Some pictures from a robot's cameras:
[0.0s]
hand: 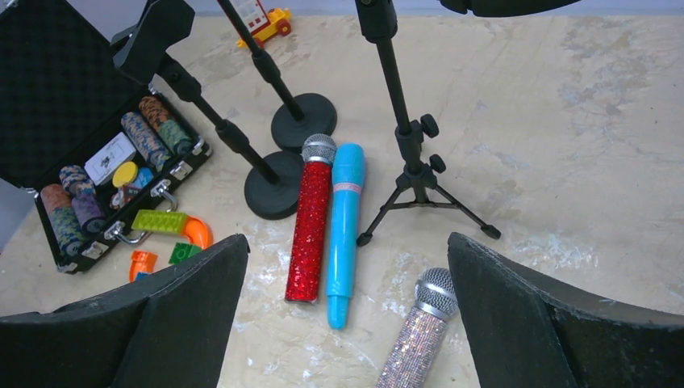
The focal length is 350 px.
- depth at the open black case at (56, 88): 59.9 centimeters
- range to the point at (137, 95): 66.1 centimeters
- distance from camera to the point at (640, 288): 34.4 centimeters
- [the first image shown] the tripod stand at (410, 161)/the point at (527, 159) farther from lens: the point at (527, 159)
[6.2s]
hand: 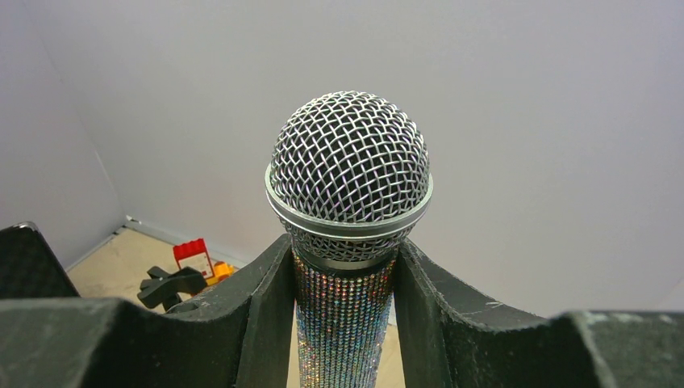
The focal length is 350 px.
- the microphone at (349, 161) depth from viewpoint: 9.3 centimeters
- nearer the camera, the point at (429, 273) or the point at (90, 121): the point at (429, 273)
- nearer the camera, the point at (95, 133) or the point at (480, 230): the point at (480, 230)
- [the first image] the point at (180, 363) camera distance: 9.0 centimeters
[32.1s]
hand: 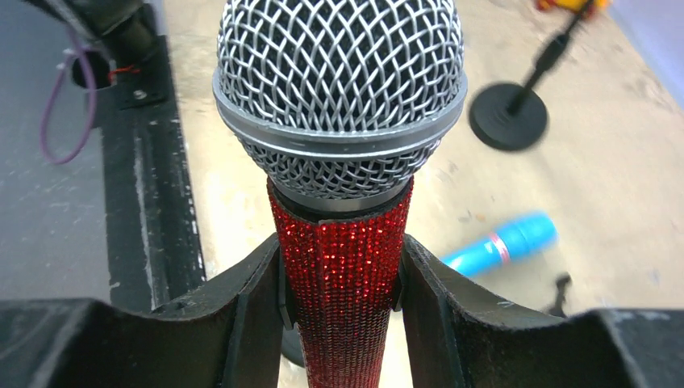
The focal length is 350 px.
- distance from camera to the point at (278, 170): 7.4 centimeters
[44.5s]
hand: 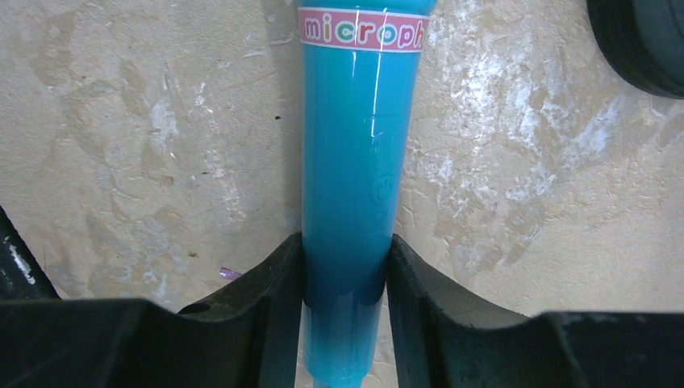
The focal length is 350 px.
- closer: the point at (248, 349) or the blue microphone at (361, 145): the point at (248, 349)
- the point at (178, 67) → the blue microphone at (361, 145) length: 7.2 centimeters
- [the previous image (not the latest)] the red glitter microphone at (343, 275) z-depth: 9.5 centimeters
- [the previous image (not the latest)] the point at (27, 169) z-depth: 47.7 centimeters
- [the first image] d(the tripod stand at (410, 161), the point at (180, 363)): 27.9 centimeters
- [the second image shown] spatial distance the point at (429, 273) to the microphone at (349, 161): 4.1 centimeters
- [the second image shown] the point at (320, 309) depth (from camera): 7.1 centimeters
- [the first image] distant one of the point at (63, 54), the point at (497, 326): the point at (63, 54)
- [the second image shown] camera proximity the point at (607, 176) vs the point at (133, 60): the point at (607, 176)
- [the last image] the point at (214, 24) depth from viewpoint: 11.6 centimeters
